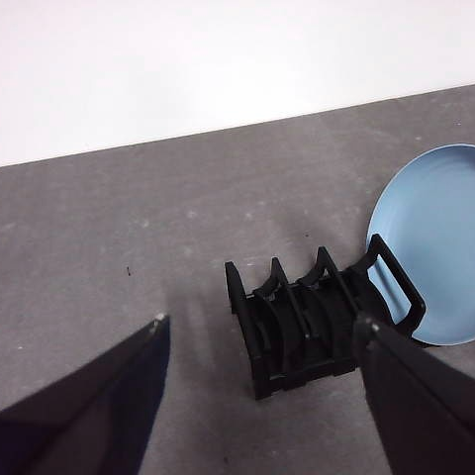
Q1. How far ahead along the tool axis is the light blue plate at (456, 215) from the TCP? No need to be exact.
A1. 33 cm

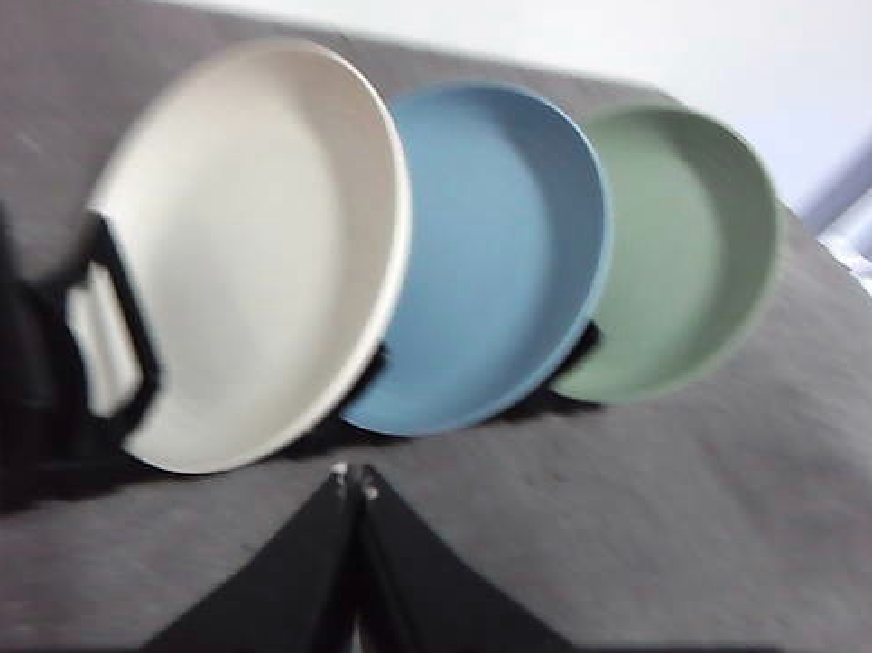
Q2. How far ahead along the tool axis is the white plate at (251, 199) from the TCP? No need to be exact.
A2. 29 cm

